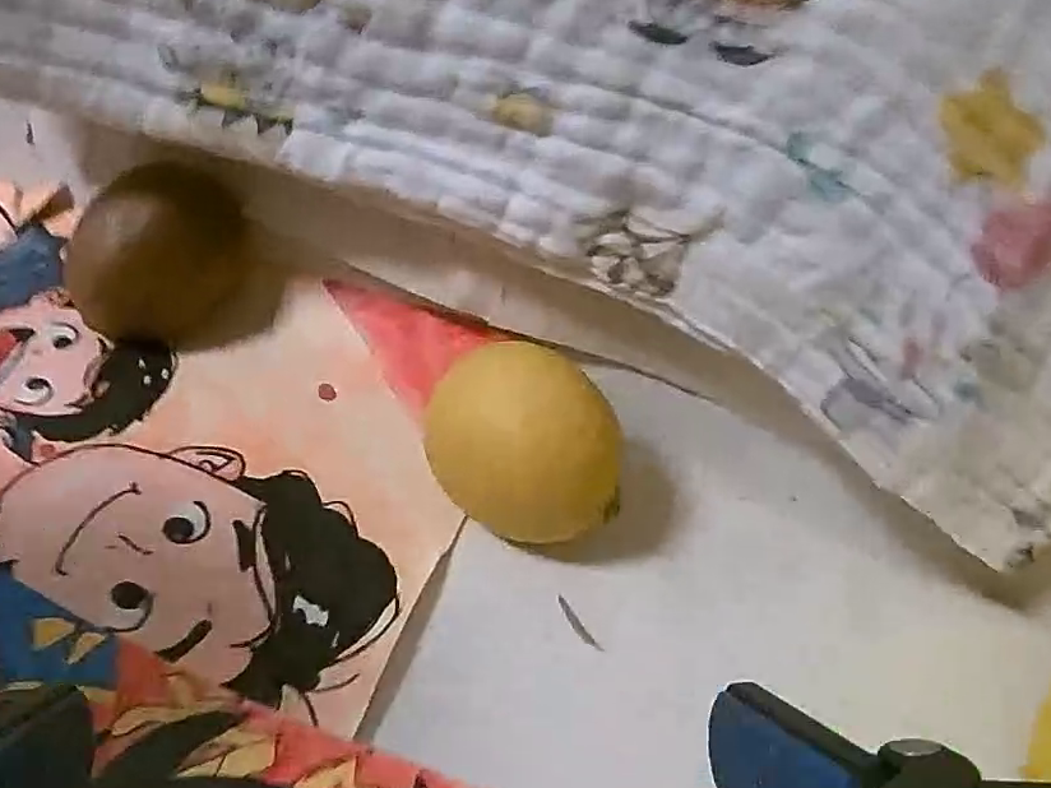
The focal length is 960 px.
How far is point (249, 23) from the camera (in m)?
0.256
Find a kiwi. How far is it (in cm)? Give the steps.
Location: (152, 259)
Edge pixels: (89, 325), (222, 184)
Size in pixels = √((222 - 89)² + (325 - 184)²) = 194 px
Physical size ≈ 6.7 cm
Distance from the camera = focal length · physical size / size in pixels = 960 · 6.7 / 194 = 33.2 cm
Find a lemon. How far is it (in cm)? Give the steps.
Location: (521, 437)
Edge pixels: (450, 369), (601, 520)
Size in pixels = √((601 - 450)² + (520 - 369)²) = 214 px
Physical size ≈ 6.2 cm
Distance from the camera = focal length · physical size / size in pixels = 960 · 6.2 / 214 = 27.8 cm
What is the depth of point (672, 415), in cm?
31.6
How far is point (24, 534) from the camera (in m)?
0.264
